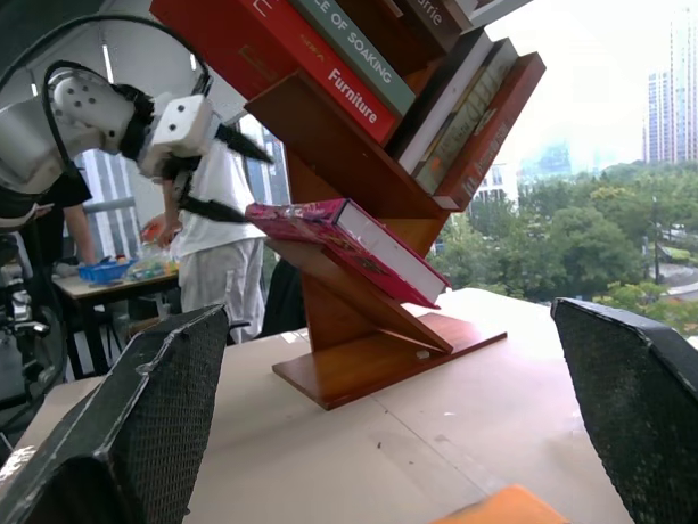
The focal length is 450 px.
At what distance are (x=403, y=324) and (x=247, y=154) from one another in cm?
27.1

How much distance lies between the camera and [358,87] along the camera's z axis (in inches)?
17.90

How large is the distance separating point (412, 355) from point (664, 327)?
0.49 meters

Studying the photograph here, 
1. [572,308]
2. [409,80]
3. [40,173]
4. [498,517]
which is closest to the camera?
[572,308]

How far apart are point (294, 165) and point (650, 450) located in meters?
0.57

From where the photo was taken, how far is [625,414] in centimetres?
7.5

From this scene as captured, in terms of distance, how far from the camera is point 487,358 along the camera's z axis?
1.709ft

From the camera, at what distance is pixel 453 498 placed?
0.31 metres

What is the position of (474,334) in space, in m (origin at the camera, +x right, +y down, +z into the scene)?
(0.161, 0.093, 0.579)

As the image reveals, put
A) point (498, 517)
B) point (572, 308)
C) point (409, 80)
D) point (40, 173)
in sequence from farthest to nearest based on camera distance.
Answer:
1. point (409, 80)
2. point (40, 173)
3. point (498, 517)
4. point (572, 308)

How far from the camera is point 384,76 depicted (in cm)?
46.9

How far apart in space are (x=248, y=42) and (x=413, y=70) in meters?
0.21

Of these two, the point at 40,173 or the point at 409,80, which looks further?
the point at 409,80

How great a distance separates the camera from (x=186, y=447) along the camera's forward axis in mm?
74

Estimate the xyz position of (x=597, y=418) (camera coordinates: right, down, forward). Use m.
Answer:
(0.046, 0.029, 0.083)

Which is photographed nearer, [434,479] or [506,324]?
[434,479]

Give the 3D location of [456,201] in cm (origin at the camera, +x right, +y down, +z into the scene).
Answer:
(11.8, -6.7, 50.0)

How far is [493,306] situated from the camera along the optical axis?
690 millimetres

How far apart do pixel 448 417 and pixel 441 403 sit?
0.092 feet

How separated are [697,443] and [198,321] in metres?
0.08

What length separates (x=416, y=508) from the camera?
1.003 ft

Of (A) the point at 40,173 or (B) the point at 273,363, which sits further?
(B) the point at 273,363

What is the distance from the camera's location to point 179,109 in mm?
395
